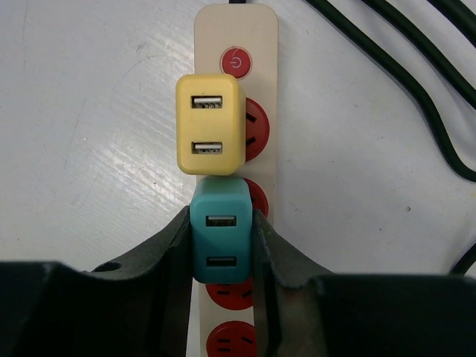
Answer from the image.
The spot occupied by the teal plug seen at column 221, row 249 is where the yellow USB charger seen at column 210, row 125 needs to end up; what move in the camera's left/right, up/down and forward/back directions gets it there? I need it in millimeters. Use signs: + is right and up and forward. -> [4, -53, 8]
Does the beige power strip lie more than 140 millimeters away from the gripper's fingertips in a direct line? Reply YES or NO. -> NO
